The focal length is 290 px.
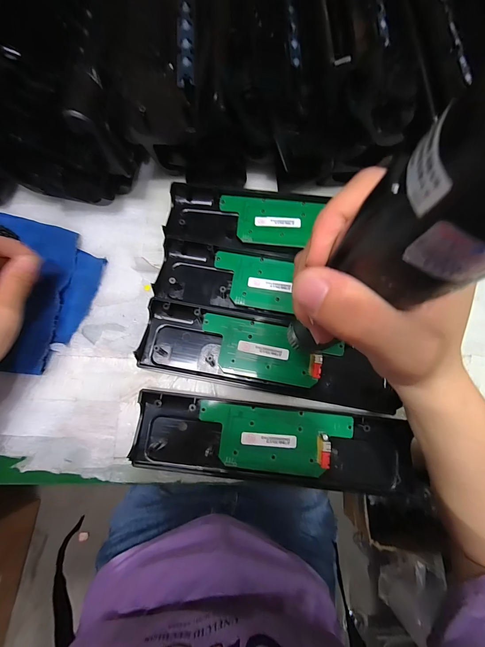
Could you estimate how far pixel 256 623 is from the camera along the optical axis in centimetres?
23.0

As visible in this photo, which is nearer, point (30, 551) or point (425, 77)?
point (425, 77)

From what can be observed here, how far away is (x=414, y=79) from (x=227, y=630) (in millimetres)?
488

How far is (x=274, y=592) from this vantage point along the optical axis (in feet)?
1.034

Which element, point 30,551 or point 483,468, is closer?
point 483,468

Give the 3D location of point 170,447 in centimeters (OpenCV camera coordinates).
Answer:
(-6.6, 11.4, 26.8)

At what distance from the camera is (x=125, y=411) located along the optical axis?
272 millimetres

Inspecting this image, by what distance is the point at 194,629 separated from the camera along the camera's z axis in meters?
0.236

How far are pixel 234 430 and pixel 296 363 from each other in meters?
0.083

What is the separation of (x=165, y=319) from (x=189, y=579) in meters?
0.276

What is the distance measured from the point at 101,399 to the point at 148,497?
21.0cm

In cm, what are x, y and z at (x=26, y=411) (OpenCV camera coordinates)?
(-20.1, 8.2, 27.2)

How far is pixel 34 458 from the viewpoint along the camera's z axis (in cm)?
26.7

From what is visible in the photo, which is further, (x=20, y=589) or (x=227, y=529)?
(x=20, y=589)

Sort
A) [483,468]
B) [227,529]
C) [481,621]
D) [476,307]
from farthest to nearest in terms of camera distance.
[227,529]
[476,307]
[481,621]
[483,468]

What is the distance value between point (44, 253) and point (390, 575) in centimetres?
111.9

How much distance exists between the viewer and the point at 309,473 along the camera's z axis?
0.847 feet

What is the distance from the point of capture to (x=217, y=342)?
0.291 m

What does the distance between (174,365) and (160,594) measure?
0.243m

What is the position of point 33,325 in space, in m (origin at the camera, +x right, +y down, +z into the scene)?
(-0.202, 0.001, 0.282)

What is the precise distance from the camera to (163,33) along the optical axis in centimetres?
29.0

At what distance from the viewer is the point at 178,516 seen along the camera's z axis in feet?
1.288

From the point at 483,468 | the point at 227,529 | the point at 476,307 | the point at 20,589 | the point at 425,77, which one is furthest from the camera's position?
the point at 20,589
